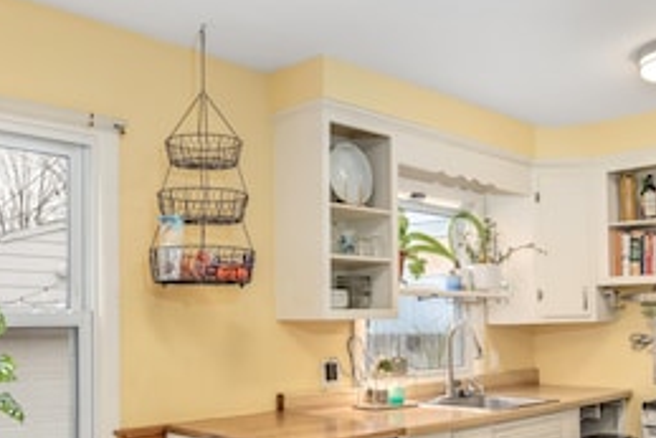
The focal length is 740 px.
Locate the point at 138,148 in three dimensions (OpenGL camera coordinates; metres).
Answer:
(-0.75, 0.26, -2.97)

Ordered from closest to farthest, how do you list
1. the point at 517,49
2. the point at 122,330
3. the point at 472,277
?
1. the point at 122,330
2. the point at 517,49
3. the point at 472,277

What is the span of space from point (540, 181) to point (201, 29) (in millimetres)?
2375

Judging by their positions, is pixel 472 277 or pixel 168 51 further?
pixel 472 277

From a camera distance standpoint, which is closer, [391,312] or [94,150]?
[94,150]

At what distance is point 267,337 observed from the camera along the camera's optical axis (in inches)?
130

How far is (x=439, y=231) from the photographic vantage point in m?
4.33

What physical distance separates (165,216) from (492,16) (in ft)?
4.78

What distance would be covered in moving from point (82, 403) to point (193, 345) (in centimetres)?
52

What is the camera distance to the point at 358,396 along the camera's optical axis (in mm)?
3655

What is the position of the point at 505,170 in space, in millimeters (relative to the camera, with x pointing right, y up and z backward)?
(1003, 251, -4297)

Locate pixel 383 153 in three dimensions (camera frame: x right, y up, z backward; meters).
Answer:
(0.26, 0.29, -3.60)

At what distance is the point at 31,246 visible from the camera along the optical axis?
2715 mm

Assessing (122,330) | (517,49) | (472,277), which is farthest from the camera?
(472,277)

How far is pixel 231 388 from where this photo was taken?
312cm

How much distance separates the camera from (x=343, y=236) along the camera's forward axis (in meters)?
3.48

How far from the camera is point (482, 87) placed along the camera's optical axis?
12.5 feet

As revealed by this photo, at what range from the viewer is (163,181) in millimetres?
3033

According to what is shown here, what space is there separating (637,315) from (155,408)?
9.65 feet

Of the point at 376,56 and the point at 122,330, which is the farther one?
the point at 376,56

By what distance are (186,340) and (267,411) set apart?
1.77 ft

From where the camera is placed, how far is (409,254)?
4019mm

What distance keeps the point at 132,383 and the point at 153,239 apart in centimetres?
58
